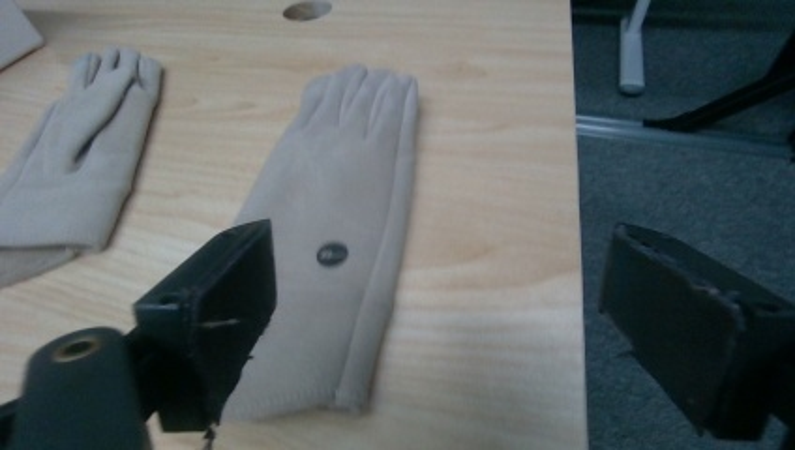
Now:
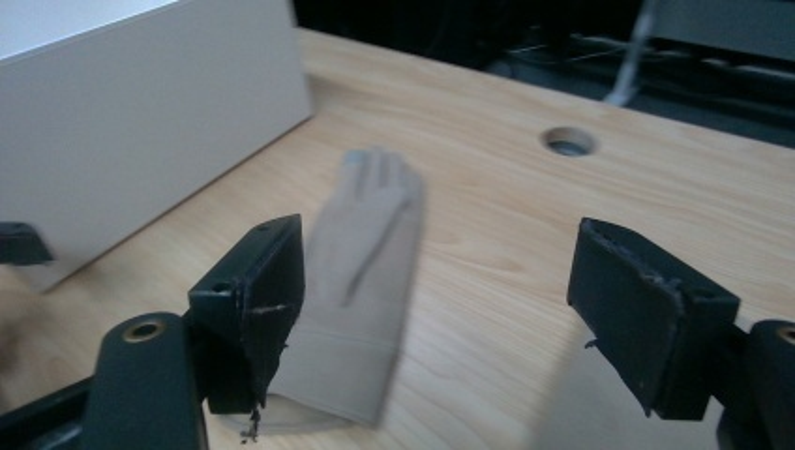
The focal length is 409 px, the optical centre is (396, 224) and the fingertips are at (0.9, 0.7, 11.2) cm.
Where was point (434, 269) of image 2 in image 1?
[171, 126]
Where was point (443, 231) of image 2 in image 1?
[184, 99]
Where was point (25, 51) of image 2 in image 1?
out of view
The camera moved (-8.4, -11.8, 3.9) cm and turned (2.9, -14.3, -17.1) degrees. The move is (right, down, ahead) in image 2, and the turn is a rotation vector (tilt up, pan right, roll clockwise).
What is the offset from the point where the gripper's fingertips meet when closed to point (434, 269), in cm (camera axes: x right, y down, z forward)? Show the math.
Match in image 1: (171, 126)
Lens distortion: small
Without the rotation = (171, 126) rotated by (-2.9, 14.3, 17.1) degrees = (321, 114)
Parallax in y = 114 − 269 = -155 px
Pixels from centre = 114 − 224 = -110 px
Depth = (focal length × move down − pixels from centre × move ahead) / parallax = (409 × (-11.8) − (-110) × 3.9) / (-155) = (-4826.2 − (-429)) / (-155) = -4397.2 / (-155) = 28.4 cm
Right of the camera = (x − centre x) × depth / focal length = (434 − 396) × 28.4 / 409 = 2.6 cm
Down from the camera = (y − centre y) × depth / focal length = (269 − 224) × 28.4 / 409 = 3.1 cm
Offset = (right, down, depth) − fingertips = (2.6, 3.1, 28.4) − (0.9, 0.7, 11.2) = (1.7, 2.4, 17.2) cm
Between the fingers? no
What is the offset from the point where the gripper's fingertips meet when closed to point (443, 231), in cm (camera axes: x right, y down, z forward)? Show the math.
Match in image 1: (184, 99)
Lens distortion: small
Without the rotation = (184, 99) rotated by (-2.9, 14.3, 17.1) degrees = (339, 93)
Parallax in y = 93 − 231 = -138 px
Pixels from centre = 93 − 224 = -131 px
Depth = (focal length × move down − pixels from centre × move ahead) / parallax = (409 × (-11.8) − (-131) × 3.9) / (-138) = (-4826.2 − (-510.9)) / (-138) = -4315.3 / (-138) = 31.3 cm
Right of the camera = (x − centre x) × depth / focal length = (443 − 396) × 31.3 / 409 = 3.6 cm
Down from the camera = (y − centre y) × depth / focal length = (231 − 224) × 31.3 / 409 = 0.5 cm
Offset = (right, down, depth) − fingertips = (3.6, 0.5, 31.3) − (0.9, 0.7, 11.2) = (2.7, -0.2, 20.1) cm
Between the fingers? no
